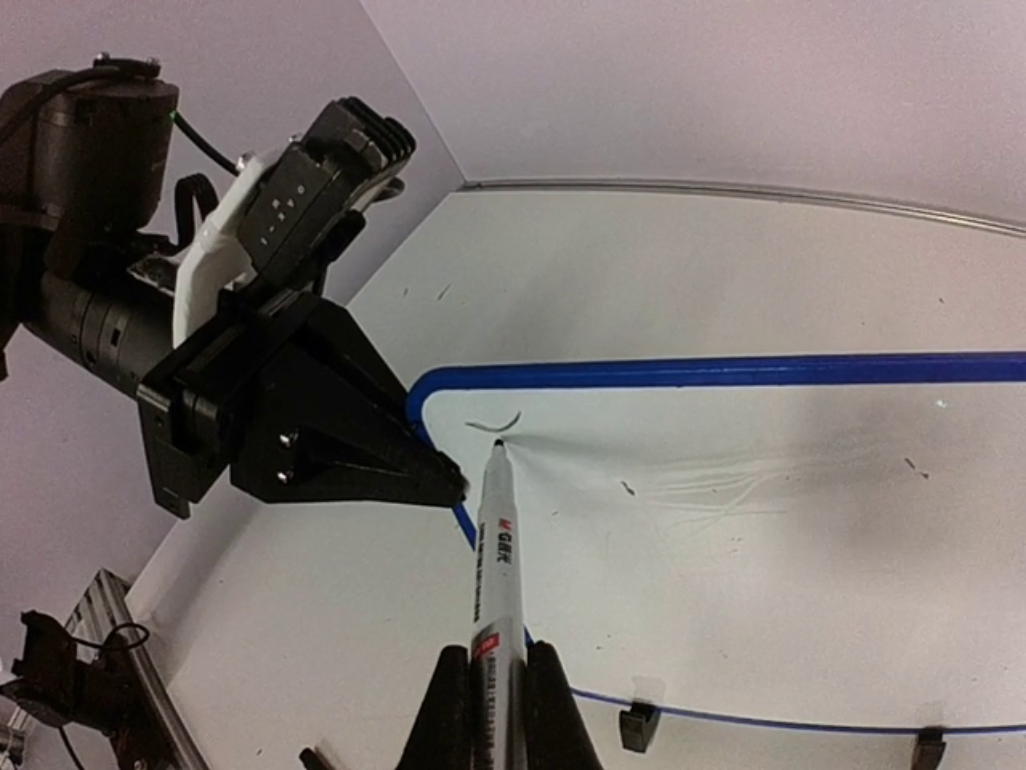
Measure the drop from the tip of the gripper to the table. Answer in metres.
approx. 0.227 m

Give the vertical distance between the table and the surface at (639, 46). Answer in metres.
approx. 0.157 m

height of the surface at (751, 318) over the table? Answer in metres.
approx. 0.000 m

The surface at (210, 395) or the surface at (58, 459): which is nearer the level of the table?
the surface at (58, 459)

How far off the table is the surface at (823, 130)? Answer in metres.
approx. 0.057 m

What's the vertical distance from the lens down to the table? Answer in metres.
approx. 0.322 m

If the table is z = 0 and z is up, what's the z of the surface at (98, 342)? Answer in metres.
approx. 0.284 m

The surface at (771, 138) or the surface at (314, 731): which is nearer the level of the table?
the surface at (314, 731)

